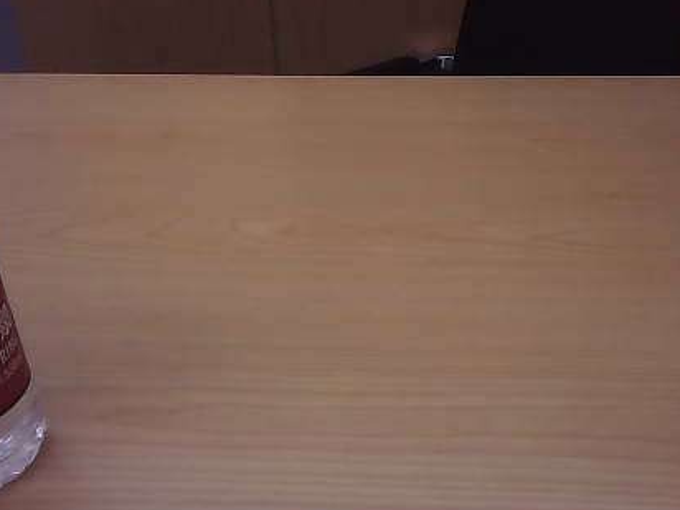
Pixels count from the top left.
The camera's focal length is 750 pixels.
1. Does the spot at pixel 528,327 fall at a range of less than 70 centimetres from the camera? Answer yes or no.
Yes.
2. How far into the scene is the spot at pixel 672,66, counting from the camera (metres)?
1.056 metres.
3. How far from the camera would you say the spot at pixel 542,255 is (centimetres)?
47.7 centimetres.
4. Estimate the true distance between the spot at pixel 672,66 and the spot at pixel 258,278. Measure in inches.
33.0 inches.
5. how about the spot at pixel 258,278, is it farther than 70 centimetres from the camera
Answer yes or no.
No.
